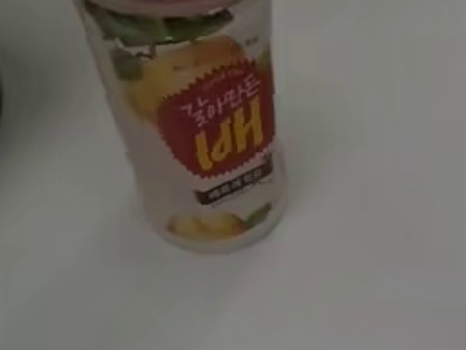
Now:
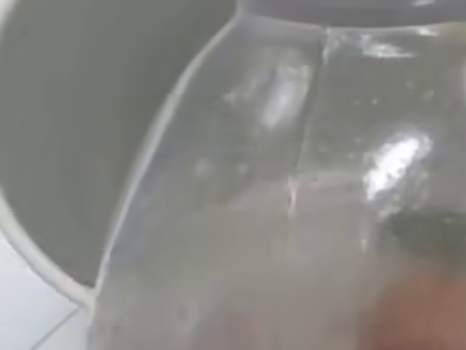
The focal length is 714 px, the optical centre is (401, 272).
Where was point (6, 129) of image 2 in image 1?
out of view
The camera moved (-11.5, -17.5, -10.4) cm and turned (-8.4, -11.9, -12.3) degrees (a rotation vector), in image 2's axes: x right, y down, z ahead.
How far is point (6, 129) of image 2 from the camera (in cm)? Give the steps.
Match in image 1: out of view, so can't triangulate
Depth ≈ 27.2 cm
